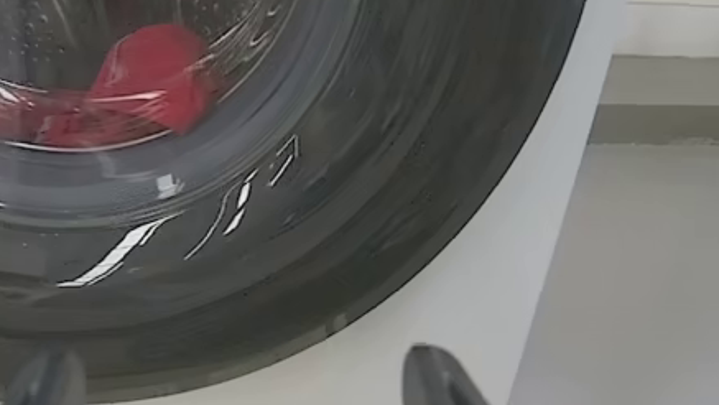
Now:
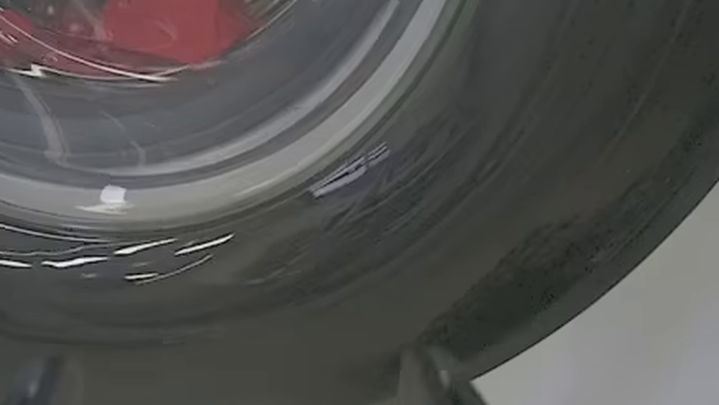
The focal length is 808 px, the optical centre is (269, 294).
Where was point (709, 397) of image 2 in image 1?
out of view
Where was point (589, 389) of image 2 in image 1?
out of view
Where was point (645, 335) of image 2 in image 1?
[622, 362]
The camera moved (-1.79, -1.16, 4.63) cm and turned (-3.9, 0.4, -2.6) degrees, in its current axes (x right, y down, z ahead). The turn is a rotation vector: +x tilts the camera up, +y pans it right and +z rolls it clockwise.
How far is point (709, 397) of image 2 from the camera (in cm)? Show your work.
In image 1: out of view, so can't triangulate
Depth by eye ≈ 80.0 cm
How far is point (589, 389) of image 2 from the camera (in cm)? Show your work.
In image 1: out of view, so can't triangulate
Depth by eye ≈ 79.5 cm
